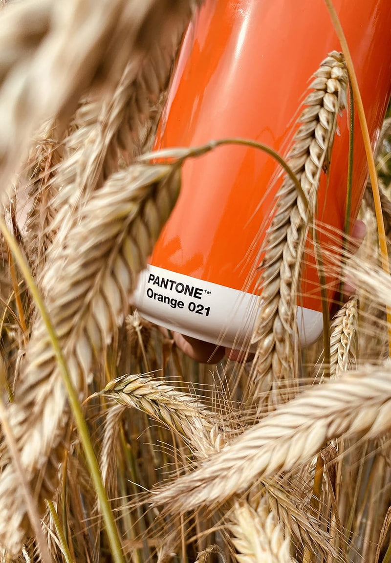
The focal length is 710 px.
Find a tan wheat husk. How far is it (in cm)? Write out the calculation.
Location: (294, 234)
Edge pixels: (260, 400), (333, 51)
Span in pixels = √((333 - 260)² + (400 - 51)²) = 357 px
Physical span ≈ 12.0 cm
Depth = focal length · physical span / span in pixels = 710 · 12.0 / 357 = 23.9 cm
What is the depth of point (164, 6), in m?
0.18
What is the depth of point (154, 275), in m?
0.29
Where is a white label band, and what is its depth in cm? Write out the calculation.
Location: (207, 309)
Edge pixels: (133, 293), (319, 334)
Span in pixels = √((319 - 133)² + (334 - 293)²) = 190 px
Physical span ≈ 7.5 cm
Depth = focal length · physical span / span in pixels = 710 · 7.5 / 190 = 28.0 cm
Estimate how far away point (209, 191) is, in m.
0.28
